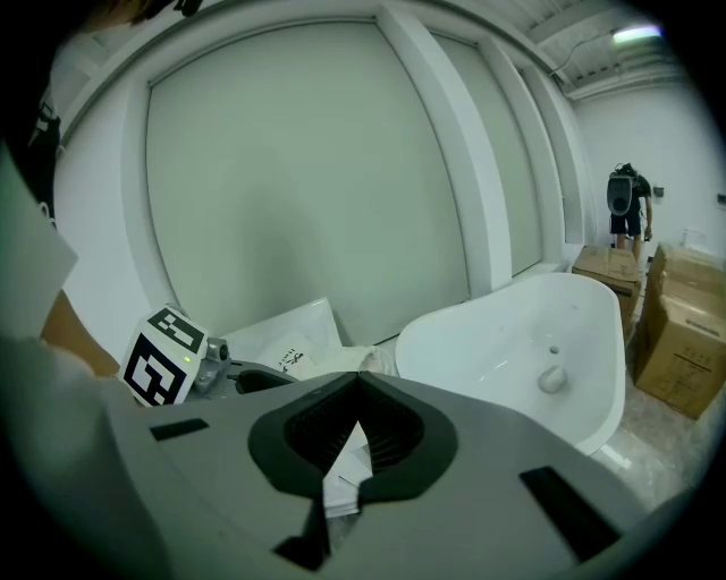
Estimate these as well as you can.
The camera is separated from the spot at pixel [235, 163] by 55.0 cm.
The camera is separated from the spot at pixel [278, 163] by 60.0 cm.
The camera is separated from the spot at pixel [440, 247] by 86.6 cm.
The camera is separated from the spot at pixel [440, 225] by 83.8 cm.
The camera is separated from the spot at pixel [287, 297] by 73.9 cm.
The camera is separated from the spot at pixel [230, 263] by 64.6 cm.
